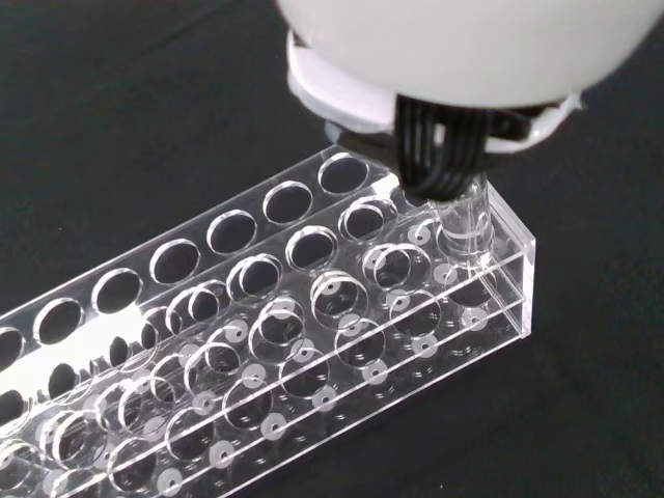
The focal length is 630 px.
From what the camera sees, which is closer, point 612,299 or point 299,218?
point 299,218

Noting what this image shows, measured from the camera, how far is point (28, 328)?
0.243 m

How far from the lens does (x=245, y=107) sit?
378 mm

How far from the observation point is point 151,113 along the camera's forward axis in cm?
39.5

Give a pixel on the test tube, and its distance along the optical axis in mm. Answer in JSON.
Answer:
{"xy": [466, 220], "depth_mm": 216}

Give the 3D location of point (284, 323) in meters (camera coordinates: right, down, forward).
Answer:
(-0.020, 0.030, 0.256)

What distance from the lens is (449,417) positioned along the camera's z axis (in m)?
0.256

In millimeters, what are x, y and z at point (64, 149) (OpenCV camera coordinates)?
(-167, -62, 396)

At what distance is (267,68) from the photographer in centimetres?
39.0

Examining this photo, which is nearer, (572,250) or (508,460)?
(508,460)

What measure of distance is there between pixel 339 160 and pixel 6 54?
0.341m

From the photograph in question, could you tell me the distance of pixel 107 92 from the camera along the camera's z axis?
0.415 metres

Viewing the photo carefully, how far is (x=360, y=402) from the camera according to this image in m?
0.267

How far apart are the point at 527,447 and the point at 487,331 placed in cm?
4.9

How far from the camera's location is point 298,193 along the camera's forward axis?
0.249 meters

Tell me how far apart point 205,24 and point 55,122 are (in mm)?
118

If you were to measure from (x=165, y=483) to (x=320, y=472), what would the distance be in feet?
0.207

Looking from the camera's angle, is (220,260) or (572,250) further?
(572,250)
